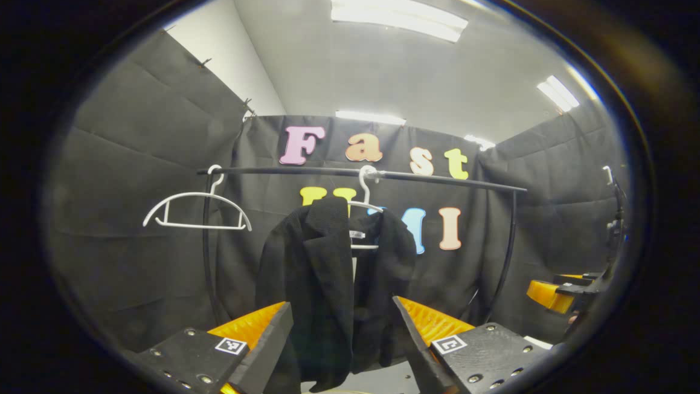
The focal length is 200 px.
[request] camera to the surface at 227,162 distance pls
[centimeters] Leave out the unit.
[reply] 119.1
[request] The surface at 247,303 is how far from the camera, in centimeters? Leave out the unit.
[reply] 84.9
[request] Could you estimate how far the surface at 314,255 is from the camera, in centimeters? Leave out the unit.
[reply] 28.2
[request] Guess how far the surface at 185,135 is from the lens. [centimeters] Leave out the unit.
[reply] 75.0
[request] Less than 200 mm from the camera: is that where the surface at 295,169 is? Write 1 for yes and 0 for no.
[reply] 0
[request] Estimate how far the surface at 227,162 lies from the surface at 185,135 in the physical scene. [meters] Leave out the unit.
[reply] 0.460
